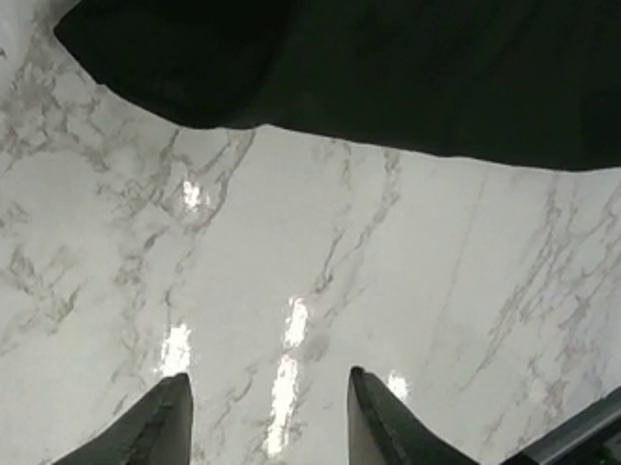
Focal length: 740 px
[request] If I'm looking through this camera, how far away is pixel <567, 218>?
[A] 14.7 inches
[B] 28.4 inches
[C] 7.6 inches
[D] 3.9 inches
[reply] [A]
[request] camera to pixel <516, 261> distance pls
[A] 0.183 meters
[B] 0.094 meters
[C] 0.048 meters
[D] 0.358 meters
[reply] [D]
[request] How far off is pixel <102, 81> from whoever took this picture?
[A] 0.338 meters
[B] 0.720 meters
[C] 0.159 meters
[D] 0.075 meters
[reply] [C]
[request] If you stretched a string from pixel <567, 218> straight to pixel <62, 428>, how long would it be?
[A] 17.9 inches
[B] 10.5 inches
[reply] [B]
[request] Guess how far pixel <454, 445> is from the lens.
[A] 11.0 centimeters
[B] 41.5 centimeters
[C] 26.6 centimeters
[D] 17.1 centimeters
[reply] [B]
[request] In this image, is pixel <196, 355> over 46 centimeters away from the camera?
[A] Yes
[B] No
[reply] [B]
